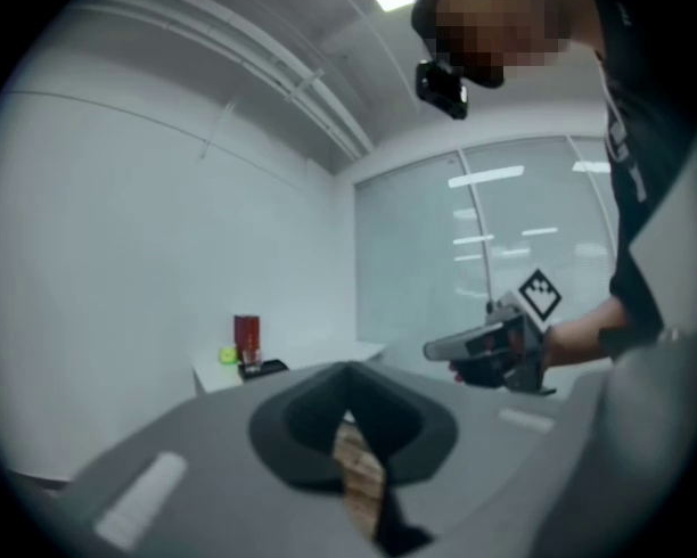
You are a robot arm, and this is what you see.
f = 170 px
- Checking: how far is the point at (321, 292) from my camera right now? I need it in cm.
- ~159 cm
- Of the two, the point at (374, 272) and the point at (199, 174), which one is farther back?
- The point at (374, 272)
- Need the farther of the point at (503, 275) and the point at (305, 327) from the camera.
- The point at (305, 327)
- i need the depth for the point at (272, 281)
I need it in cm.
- ~118 cm
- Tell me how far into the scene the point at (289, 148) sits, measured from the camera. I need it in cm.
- ~140 cm
